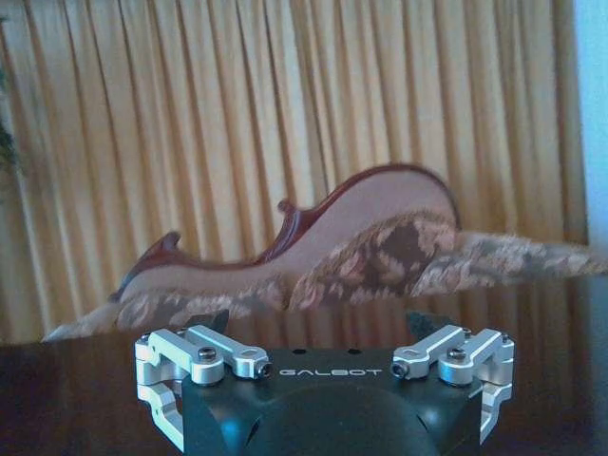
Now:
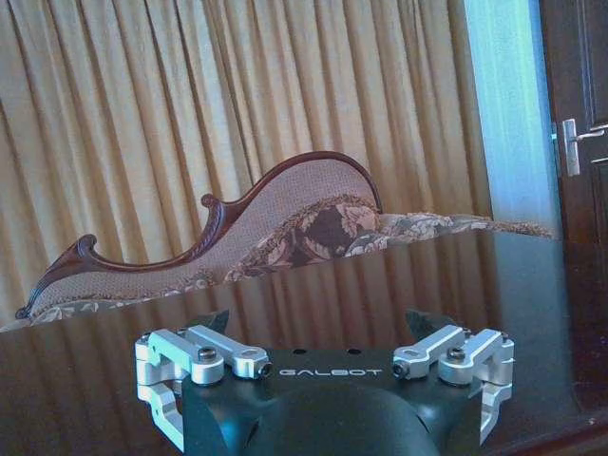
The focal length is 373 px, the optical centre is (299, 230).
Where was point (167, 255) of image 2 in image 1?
[241, 256]
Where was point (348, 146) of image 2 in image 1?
[428, 157]
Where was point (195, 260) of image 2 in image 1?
[268, 263]
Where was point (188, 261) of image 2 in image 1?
[261, 264]
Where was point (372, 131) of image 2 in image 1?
[455, 141]
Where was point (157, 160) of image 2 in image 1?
[238, 162]
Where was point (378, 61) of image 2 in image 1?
[467, 68]
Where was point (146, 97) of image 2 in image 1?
[232, 102]
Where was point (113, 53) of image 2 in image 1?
[205, 61]
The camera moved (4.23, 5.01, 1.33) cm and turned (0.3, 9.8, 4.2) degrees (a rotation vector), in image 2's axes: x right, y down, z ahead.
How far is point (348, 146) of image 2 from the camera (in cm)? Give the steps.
In image 1: (428, 157)
Lens distortion: small
Without the rotation = (428, 157) rotated by (-0.3, -9.8, -4.2) degrees = (355, 155)
Disparity in y = 155 − 146 = 9 px, too small to triangulate
Depth ≈ 235.2 cm
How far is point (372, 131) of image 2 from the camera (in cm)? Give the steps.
In image 1: (455, 141)
Lens distortion: small
Without the rotation = (455, 141) rotated by (-0.3, -9.8, -4.2) degrees = (378, 139)
Disparity in y = 139 − 131 = 8 px, too small to triangulate
Depth ≈ 237.2 cm
